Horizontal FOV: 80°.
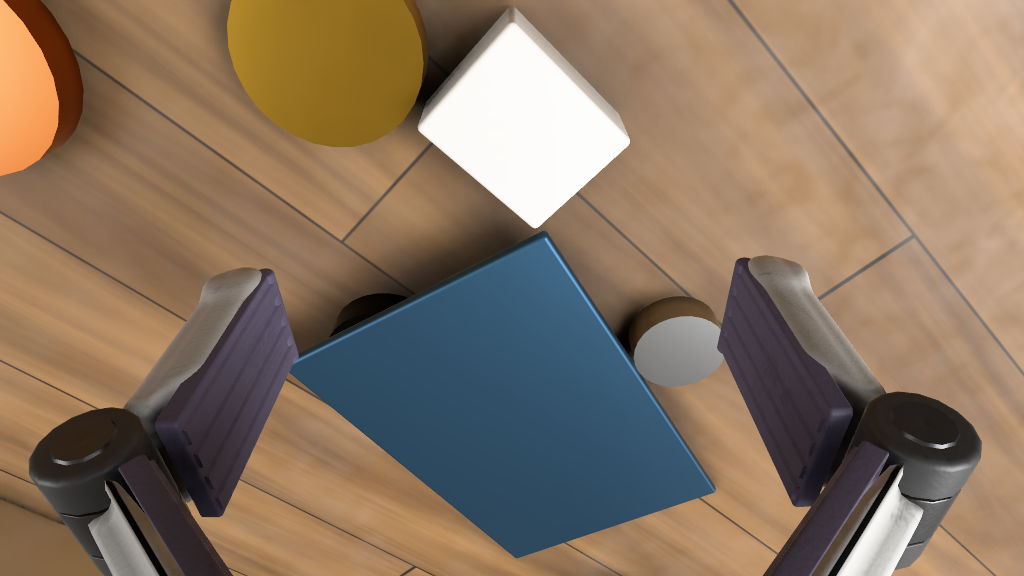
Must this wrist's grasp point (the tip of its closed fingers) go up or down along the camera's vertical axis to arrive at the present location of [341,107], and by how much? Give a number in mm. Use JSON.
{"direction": "up", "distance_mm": 71}

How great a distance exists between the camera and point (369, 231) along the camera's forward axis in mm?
275

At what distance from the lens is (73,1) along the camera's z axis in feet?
0.73

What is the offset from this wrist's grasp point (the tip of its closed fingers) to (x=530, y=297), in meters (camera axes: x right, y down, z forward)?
(0.009, 0.000, 0.129)

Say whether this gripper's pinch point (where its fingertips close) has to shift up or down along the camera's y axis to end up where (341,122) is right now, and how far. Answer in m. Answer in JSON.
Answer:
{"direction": "up", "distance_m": 0.066}

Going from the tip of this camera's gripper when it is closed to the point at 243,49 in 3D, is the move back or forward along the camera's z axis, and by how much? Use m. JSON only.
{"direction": "forward", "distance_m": 0.079}

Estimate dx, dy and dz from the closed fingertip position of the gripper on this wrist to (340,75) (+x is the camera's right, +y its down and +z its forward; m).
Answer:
(-0.060, -0.080, 0.084)

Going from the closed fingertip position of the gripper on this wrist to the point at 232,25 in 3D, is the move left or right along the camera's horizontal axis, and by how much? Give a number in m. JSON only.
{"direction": "left", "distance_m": 0.095}

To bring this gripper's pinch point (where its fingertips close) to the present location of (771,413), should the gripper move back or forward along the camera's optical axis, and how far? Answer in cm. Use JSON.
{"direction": "back", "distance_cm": 2.4}

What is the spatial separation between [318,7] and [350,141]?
0.155 ft

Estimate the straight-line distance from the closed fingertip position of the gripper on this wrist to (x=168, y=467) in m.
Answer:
0.07

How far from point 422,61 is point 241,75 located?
0.07m

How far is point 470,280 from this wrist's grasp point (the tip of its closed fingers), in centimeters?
12.3

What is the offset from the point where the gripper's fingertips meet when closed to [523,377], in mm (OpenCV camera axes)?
(7, 39, 161)

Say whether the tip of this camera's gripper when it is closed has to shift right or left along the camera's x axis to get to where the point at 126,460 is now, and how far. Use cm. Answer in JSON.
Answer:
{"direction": "left", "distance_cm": 5.4}

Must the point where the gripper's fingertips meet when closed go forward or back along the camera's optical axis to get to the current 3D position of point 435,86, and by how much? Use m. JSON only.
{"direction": "forward", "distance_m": 0.103}

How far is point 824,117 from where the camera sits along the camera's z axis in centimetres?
24.6

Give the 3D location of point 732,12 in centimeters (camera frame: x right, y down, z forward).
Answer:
(8.0, -10.0, 22.4)

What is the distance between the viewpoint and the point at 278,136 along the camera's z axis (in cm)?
25.0

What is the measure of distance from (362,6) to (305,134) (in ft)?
0.17
